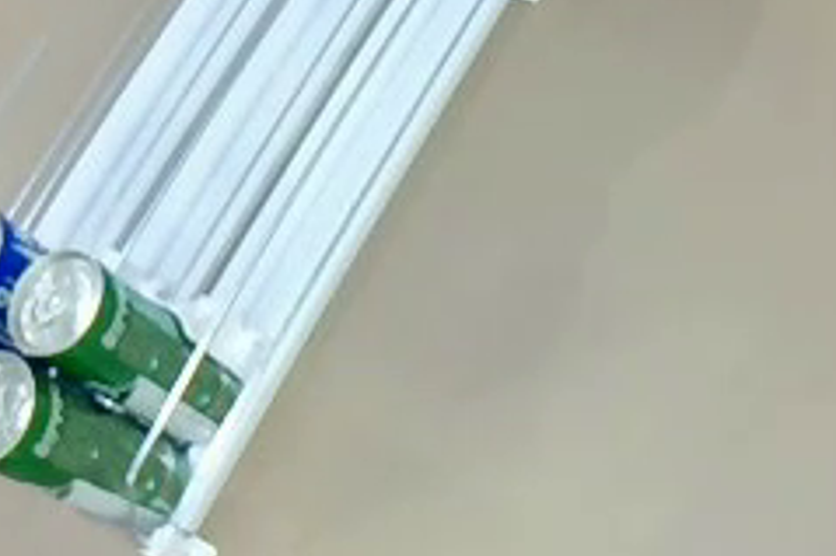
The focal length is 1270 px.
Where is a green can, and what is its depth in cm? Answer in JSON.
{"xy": [19, 421], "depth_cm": 52.7}
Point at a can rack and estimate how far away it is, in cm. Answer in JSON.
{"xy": [243, 134], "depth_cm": 72.1}
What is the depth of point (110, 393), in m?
0.576
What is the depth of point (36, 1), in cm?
84.3
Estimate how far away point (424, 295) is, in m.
0.647
